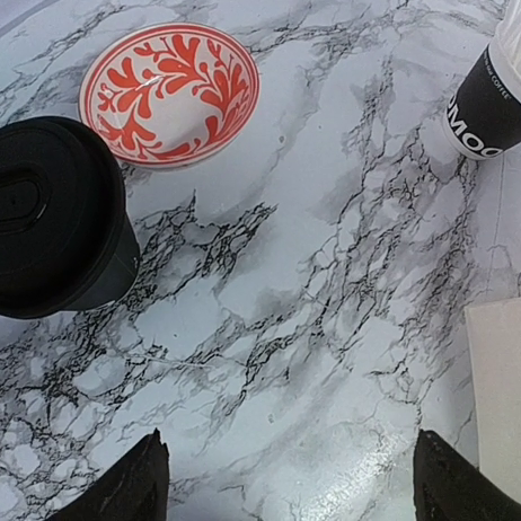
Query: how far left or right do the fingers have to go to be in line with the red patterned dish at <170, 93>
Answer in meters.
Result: 0.087 to the left
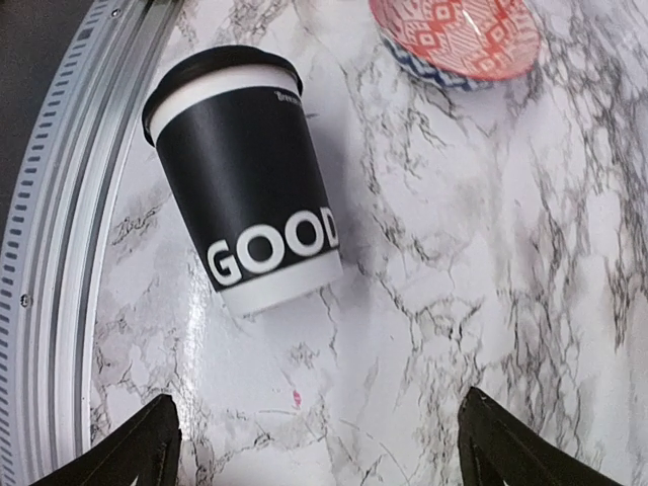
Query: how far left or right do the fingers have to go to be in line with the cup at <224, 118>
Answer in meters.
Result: 0.039 to the left
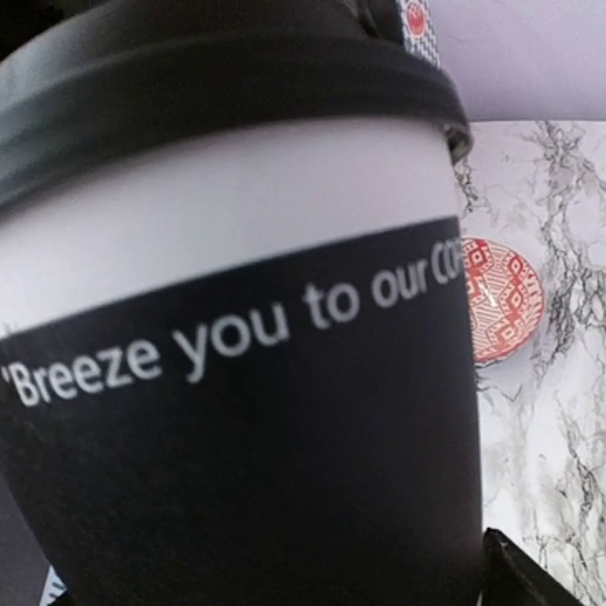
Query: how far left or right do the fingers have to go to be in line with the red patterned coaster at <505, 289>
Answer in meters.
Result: 0.165 to the right
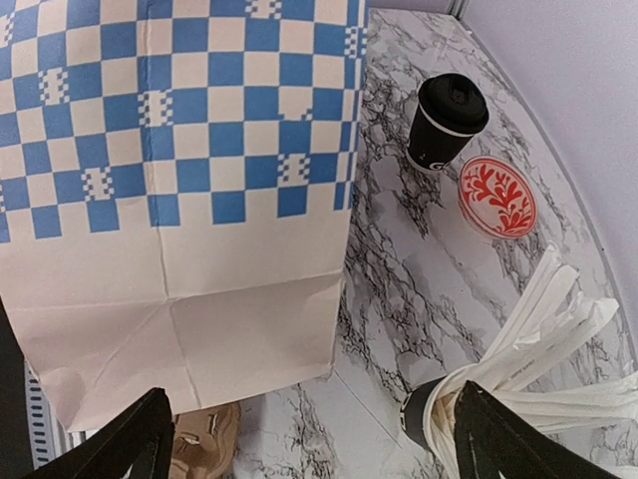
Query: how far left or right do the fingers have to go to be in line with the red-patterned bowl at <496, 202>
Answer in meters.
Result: 0.250 to the right
